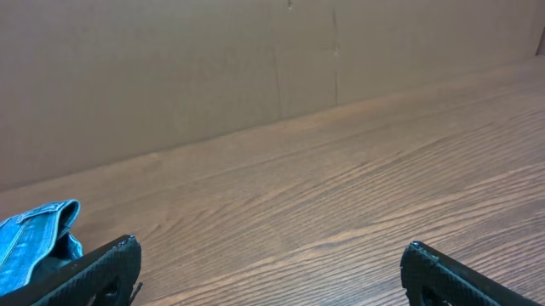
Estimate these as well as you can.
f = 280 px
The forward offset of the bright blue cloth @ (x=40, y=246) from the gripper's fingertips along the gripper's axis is 12cm.
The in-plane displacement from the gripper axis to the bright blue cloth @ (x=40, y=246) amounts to 22cm to the left and 12cm down.
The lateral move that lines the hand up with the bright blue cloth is 22cm to the left.
